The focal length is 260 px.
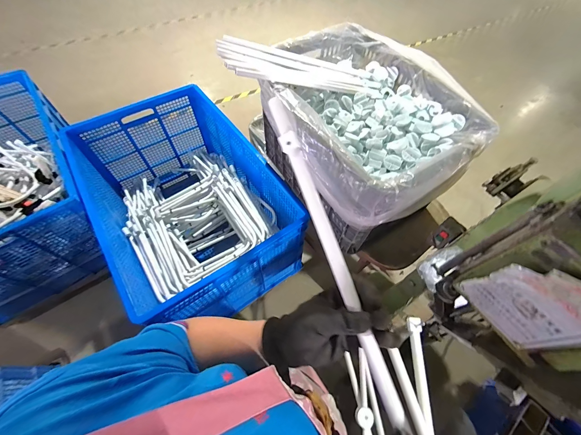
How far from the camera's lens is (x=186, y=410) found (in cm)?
20.3

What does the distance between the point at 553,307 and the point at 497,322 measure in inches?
2.42

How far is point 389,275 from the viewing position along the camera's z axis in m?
1.573

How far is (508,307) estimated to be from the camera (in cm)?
22.4

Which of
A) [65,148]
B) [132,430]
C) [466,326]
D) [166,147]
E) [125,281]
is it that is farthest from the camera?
[166,147]

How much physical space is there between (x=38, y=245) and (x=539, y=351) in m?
1.546

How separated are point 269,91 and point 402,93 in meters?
0.457

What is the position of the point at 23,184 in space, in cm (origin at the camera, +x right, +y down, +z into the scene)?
(-134.9, -16.5, 132.4)

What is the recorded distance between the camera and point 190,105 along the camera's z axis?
158.5 cm

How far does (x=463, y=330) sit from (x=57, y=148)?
1.661 metres

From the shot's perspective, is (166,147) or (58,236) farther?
(166,147)

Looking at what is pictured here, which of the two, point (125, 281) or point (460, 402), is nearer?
point (125, 281)

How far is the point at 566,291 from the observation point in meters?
0.173

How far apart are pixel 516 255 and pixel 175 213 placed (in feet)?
4.502

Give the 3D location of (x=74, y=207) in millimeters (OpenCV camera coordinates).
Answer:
(-886, -43, 1072)

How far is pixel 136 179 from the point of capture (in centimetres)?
169.2

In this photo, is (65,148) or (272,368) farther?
(65,148)

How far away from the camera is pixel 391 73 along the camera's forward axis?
903mm

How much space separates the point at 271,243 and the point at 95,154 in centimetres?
115.7

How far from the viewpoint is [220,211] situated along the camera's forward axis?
1.533m

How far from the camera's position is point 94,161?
1368 mm

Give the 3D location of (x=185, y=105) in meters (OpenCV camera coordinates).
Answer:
(-0.631, -0.675, 1.570)

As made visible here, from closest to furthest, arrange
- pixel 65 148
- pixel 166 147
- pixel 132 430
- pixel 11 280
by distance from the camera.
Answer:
pixel 132 430
pixel 11 280
pixel 65 148
pixel 166 147
